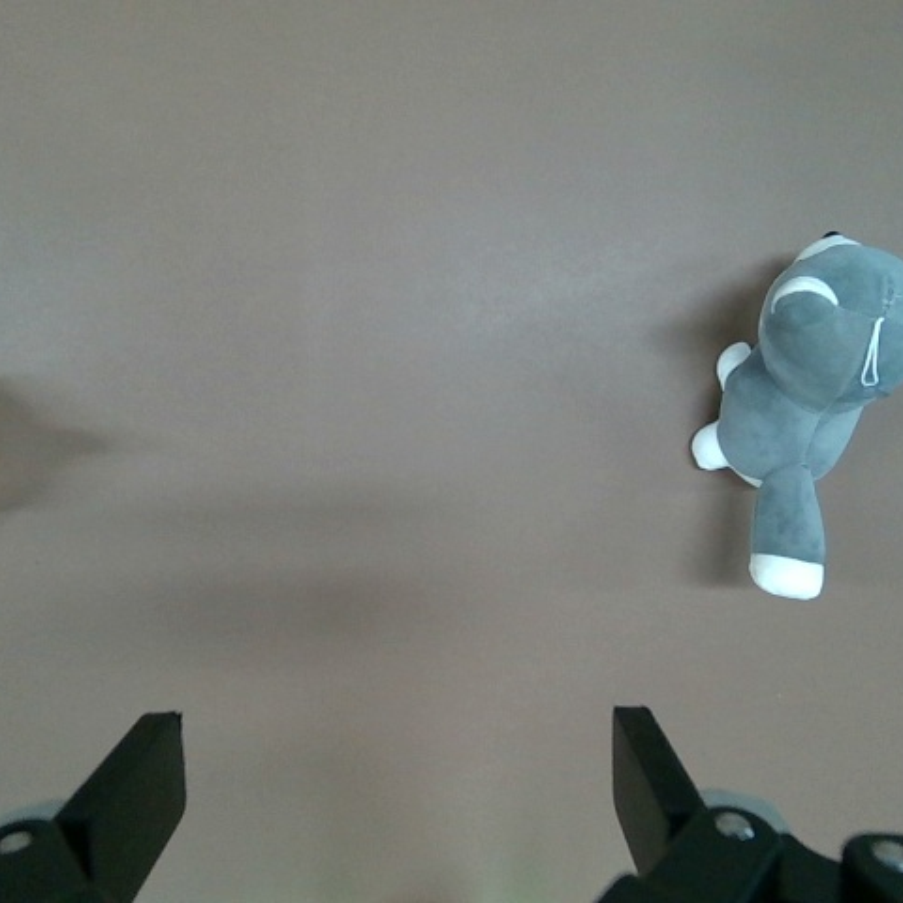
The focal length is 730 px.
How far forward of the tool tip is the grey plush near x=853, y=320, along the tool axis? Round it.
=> 33cm
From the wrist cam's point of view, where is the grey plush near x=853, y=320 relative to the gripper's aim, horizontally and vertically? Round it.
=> 28cm right and 11cm up
